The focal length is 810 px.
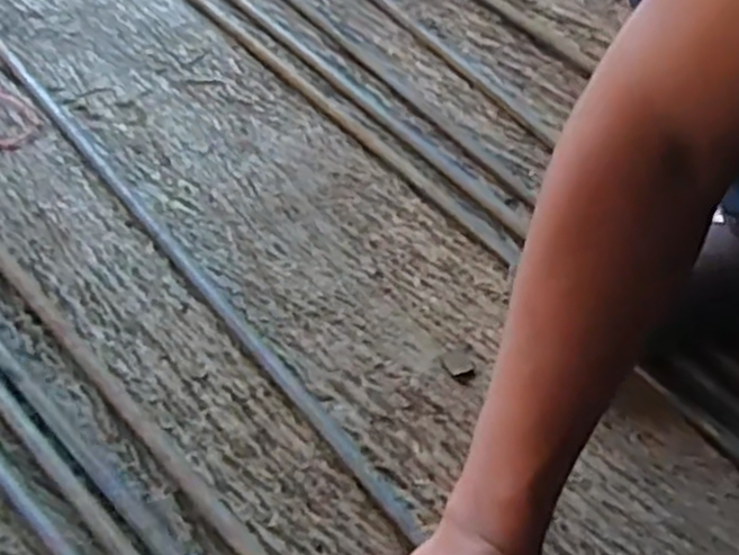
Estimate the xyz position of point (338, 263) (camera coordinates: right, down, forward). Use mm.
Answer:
(-22, -10, 586)

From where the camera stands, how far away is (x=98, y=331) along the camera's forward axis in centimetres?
56.3

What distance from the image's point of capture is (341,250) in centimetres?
59.4

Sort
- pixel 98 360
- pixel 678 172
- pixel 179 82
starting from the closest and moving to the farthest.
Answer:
pixel 678 172 < pixel 98 360 < pixel 179 82

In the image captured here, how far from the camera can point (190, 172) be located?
64.4 cm

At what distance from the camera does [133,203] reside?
627mm

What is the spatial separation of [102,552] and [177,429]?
0.081 metres

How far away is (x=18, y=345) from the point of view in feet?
1.828

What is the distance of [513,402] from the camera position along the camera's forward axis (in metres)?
0.394

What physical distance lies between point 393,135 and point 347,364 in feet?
0.717

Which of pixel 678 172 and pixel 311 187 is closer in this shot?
pixel 678 172

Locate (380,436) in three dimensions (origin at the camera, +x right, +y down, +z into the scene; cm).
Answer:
(0.8, 9.9, 51.2)

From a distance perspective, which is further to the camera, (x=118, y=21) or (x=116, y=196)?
(x=118, y=21)

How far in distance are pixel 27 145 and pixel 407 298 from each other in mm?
343

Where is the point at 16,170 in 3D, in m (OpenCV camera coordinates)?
(-0.279, -0.085, 0.652)

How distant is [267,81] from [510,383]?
414 mm

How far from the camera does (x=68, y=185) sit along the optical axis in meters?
0.643

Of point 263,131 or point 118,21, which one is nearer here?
point 263,131

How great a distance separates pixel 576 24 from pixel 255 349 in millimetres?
454

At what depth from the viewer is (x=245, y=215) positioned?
616mm

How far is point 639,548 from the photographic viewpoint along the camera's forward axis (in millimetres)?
465

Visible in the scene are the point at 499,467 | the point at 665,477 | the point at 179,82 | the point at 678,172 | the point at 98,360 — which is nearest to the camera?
the point at 678,172

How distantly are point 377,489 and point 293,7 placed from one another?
49.0cm
